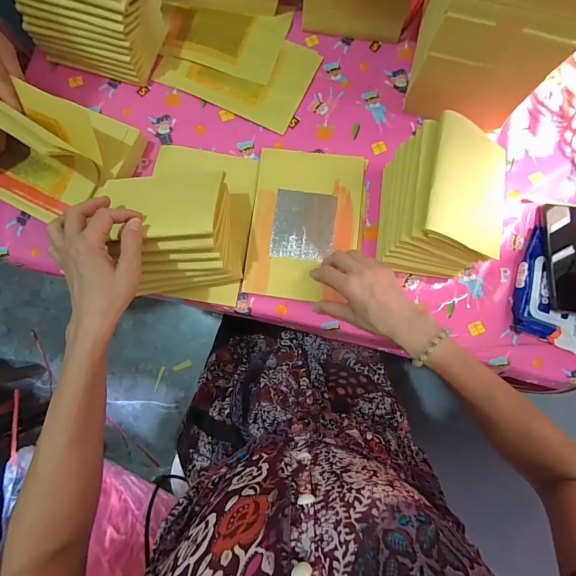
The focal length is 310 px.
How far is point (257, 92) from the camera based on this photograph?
50.1cm

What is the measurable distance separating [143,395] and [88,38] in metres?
1.06

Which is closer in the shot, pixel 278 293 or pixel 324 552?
pixel 324 552

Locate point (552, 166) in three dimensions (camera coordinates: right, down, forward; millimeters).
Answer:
(420, -192, 488)

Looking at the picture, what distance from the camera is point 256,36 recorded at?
1.704ft

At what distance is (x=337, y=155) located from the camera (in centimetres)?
48.9

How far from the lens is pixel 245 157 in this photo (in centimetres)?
48.8

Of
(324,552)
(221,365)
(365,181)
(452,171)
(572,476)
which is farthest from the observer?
(221,365)

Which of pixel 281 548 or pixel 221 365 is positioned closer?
pixel 281 548

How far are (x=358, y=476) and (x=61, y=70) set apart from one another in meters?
0.70

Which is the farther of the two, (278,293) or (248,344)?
(248,344)

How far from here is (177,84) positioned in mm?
498

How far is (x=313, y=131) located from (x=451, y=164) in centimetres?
22.2

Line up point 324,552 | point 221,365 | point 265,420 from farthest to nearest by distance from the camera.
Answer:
point 221,365 > point 265,420 > point 324,552

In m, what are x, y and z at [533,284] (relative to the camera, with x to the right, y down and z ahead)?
(0.360, -0.005, 0.451)

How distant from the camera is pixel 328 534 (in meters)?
0.20

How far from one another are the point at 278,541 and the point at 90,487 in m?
0.23

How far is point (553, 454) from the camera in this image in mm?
297

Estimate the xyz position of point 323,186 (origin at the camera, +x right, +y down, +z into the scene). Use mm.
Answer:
(54, -157, 474)

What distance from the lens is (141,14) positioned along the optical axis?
44.3 cm

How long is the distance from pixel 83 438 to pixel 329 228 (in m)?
0.39

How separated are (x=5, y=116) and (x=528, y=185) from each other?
0.75 metres

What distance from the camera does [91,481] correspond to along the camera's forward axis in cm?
31.3
